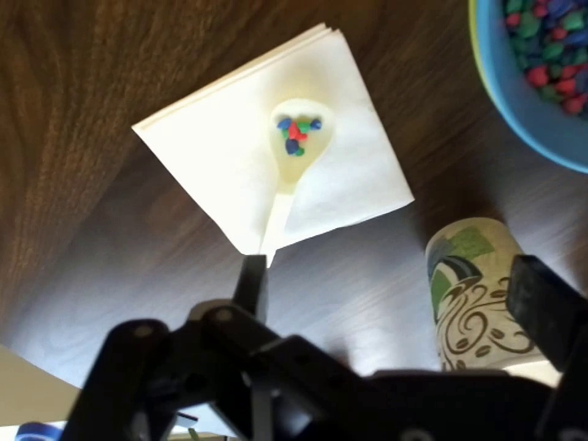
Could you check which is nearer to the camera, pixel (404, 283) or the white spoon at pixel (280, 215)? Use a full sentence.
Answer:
From the camera's viewpoint, the closer of pixel (404, 283) and the white spoon at pixel (280, 215) is the white spoon at pixel (280, 215).
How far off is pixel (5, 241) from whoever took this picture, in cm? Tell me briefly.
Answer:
Pixel (5, 241) lies at roughly 31.9 cm from the camera.
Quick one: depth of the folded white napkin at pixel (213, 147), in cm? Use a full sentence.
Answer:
Along the camera's viewing axis, the folded white napkin at pixel (213, 147) is 26.2 cm out.
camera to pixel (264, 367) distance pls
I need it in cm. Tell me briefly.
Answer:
Pixel (264, 367) has a depth from the camera of 9.0 cm.
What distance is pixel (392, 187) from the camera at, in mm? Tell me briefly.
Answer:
The z-distance from the camera to pixel (392, 187) is 282 mm.
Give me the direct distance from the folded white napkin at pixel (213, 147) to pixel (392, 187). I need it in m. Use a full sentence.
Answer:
The real-world distance between the folded white napkin at pixel (213, 147) and pixel (392, 187) is approximately 0.113 m.
